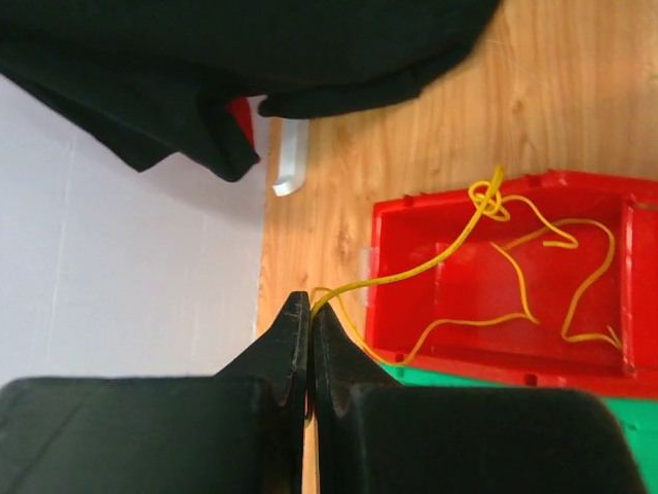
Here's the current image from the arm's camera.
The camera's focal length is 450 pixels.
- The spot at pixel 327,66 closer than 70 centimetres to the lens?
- yes
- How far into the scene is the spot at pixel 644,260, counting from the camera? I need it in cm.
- Its depth is about 24.9 centimetres.
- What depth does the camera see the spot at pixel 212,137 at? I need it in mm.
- It's roughly 376 millimetres from the lens.
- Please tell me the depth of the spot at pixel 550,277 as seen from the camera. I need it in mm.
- I'd estimate 319 millimetres.
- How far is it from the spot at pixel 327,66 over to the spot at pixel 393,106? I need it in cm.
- Looks like 9.4 centimetres.
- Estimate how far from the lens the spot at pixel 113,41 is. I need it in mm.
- The camera is 311 millimetres from the spot at pixel 113,41.
